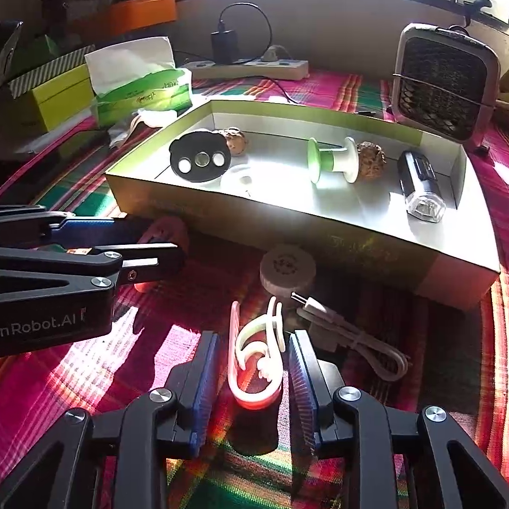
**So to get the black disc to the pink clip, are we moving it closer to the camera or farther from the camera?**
closer

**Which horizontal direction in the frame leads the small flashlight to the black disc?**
left

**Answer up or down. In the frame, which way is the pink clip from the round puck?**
down

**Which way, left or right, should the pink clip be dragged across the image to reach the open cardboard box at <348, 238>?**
right

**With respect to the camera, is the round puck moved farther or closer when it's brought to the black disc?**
farther

